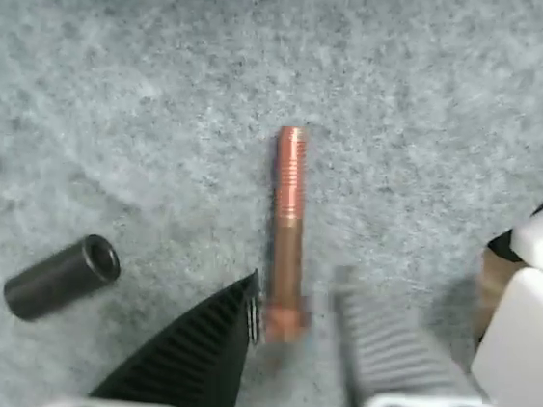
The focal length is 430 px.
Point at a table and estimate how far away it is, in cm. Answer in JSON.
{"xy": [436, 117], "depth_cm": 14.0}
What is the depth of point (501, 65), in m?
0.133
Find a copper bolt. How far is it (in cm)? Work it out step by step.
Position in the image: (288, 214)
Edges: (285, 340), (287, 126)
Size in pixels = sqrt((287 - 285)^2 + (340 - 126)^2) = 214 px
Real size ≈ 7.5 cm
Distance = focal length * real size / size in pixels = 430 * 7.5 / 214 = 15.1 cm
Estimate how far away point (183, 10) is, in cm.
12.6
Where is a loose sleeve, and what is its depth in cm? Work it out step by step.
Position in the image: (63, 276)
Edges: (9, 307), (115, 251)
Size in pixels = sqrt((115 - 9)^2 + (307 - 251)^2) = 120 px
Real size ≈ 4.3 cm
Distance = focal length * real size / size in pixels = 430 * 4.3 / 120 = 15.4 cm
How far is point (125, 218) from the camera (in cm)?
15.5
